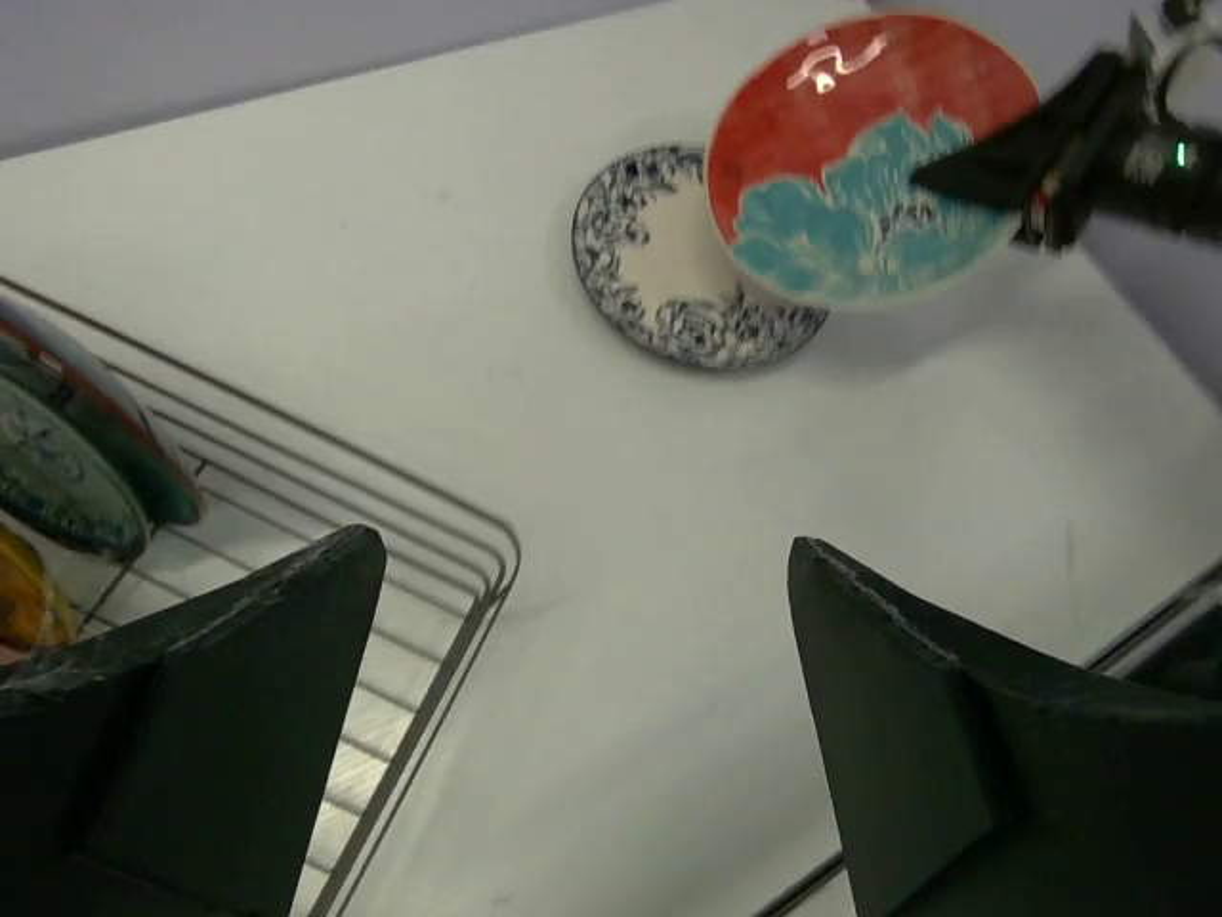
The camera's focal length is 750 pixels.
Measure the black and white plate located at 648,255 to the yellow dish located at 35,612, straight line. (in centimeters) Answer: Approximately 46.8 cm.
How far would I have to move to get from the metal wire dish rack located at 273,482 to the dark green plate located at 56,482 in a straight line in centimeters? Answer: My estimate is 11.6 cm.
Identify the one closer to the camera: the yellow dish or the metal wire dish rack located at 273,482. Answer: The yellow dish, it seems.
